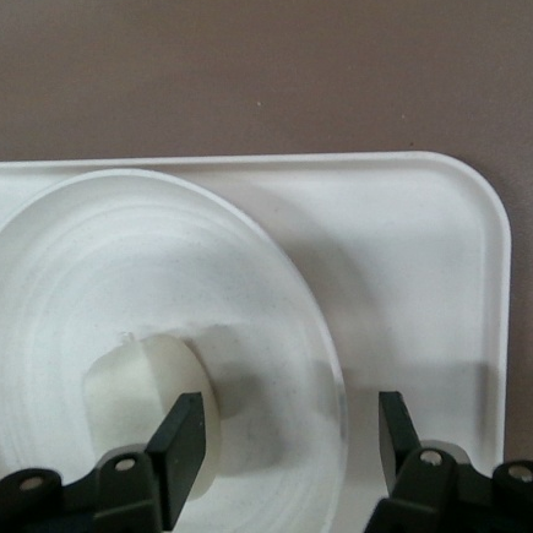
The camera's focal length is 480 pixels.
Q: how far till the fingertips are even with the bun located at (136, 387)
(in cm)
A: 2 centimetres
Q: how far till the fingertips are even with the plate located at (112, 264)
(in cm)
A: 6 centimetres
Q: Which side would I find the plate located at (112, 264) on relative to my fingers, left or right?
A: Left
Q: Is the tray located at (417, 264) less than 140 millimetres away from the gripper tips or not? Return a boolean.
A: True
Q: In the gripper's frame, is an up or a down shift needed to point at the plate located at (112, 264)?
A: Up
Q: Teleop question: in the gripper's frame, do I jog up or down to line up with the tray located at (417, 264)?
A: Up
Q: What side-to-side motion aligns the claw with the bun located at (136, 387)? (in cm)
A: Left: 6 centimetres
